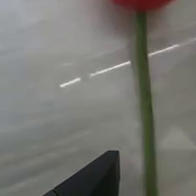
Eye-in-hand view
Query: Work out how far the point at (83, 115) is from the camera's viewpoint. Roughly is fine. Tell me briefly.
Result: Roughly 5 in.
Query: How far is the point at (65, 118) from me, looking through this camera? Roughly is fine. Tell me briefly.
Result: 5 in.
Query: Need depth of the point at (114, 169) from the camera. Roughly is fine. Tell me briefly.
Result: 4 in, roughly.
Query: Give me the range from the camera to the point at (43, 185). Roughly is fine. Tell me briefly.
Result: About 5 in from the camera.
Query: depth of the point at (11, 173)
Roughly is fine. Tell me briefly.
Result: About 5 in from the camera.
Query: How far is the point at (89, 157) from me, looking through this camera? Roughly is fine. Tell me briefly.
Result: 5 in.
